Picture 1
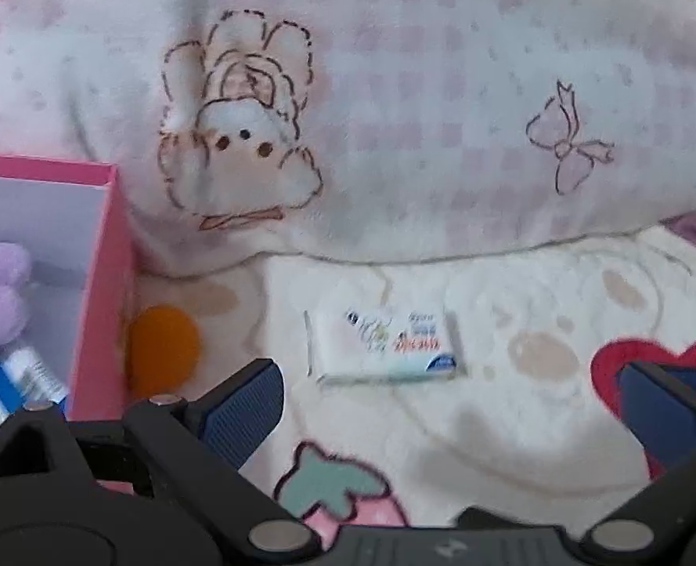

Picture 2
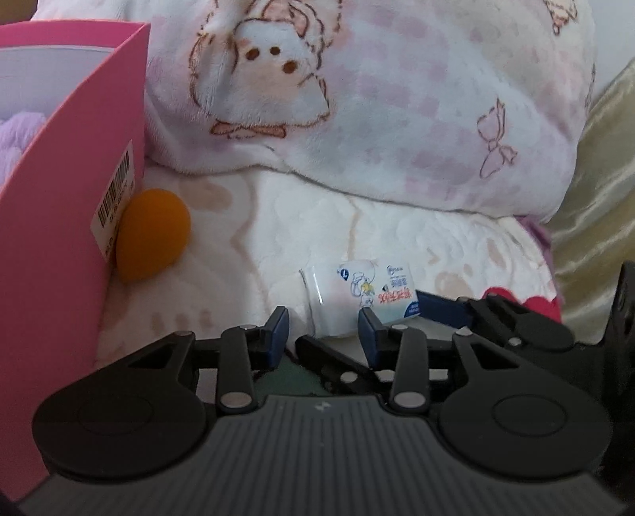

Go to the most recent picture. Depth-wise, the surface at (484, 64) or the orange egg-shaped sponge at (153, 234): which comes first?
orange egg-shaped sponge at (153, 234)

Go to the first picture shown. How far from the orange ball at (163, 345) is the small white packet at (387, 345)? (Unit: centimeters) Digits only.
12.4

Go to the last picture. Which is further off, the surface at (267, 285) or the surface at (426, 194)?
surface at (426, 194)

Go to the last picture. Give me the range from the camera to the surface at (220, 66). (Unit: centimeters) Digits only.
14.1

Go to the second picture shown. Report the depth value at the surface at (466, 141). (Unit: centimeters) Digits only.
22.0

